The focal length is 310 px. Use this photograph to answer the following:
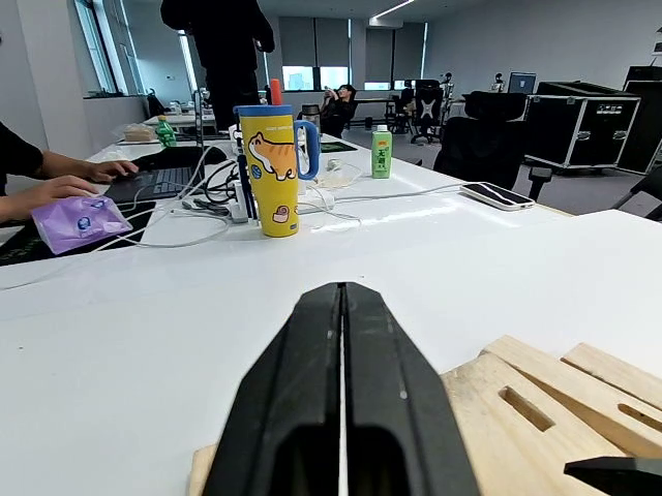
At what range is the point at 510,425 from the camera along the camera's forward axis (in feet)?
0.70

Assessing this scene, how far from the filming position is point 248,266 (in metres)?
0.47

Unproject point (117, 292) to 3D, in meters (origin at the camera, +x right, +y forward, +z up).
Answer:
(-0.290, 0.413, -0.030)

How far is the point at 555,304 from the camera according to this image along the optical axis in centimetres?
36.6

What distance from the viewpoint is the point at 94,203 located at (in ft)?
1.83

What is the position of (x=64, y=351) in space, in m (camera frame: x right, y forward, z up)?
(-0.275, 0.315, -0.082)

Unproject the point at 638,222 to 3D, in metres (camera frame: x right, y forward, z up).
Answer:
(0.559, 0.578, 0.088)

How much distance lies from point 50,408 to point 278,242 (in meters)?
0.36

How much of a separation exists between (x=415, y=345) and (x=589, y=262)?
51.6cm

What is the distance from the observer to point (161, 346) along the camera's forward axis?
320mm

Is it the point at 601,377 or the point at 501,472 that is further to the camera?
the point at 601,377

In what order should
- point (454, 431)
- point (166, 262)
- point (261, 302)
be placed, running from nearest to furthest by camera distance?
1. point (454, 431)
2. point (261, 302)
3. point (166, 262)

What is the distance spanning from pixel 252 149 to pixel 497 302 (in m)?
0.42

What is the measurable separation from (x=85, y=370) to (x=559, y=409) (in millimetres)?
400

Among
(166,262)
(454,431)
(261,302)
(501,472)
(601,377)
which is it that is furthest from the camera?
(166,262)

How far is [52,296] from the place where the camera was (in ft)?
1.34

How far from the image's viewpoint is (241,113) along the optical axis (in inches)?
18.80

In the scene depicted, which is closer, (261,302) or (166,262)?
(261,302)

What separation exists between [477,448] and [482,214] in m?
0.54

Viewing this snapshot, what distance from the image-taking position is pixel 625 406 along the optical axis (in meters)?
0.23

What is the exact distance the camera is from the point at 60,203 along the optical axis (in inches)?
20.82

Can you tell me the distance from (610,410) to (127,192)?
1.00 m
